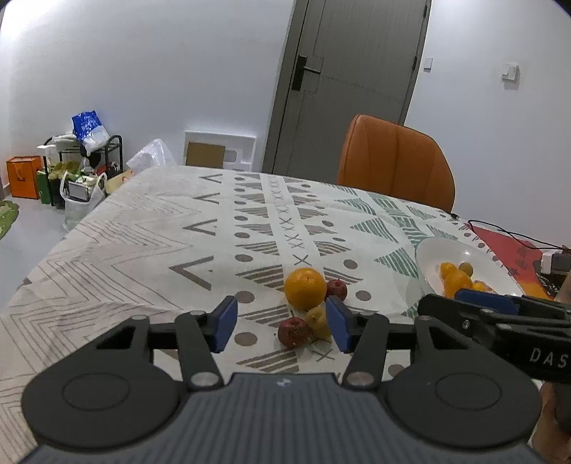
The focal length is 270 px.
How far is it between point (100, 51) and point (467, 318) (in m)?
2.073

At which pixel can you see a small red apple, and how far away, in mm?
[293,332], 199 mm

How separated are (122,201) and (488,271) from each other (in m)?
0.554

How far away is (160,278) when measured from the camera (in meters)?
0.228

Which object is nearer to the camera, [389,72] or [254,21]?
[254,21]

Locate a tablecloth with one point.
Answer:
[143, 228]

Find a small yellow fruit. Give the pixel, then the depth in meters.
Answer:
(318, 321), 0.209 meters

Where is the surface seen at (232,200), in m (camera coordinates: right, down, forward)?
(-0.076, -0.057, 0.393)

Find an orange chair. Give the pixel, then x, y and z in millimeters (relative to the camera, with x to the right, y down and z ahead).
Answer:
(396, 164), at (372, -242, 794)

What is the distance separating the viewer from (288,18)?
46.31 inches

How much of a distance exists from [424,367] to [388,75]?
1851mm

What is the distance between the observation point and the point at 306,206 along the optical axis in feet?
1.361

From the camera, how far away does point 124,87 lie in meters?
1.280

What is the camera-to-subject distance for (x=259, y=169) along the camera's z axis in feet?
5.533

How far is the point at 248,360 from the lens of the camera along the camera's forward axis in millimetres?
185

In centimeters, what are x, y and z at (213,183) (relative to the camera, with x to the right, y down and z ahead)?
(-11.7, -9.1, 43.0)

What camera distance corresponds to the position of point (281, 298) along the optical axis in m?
0.245

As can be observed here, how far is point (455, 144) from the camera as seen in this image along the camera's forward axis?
110.3 cm

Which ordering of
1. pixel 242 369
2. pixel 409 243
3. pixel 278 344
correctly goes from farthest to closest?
1. pixel 409 243
2. pixel 278 344
3. pixel 242 369

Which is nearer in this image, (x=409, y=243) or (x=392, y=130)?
(x=409, y=243)

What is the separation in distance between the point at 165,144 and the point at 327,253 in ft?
4.909
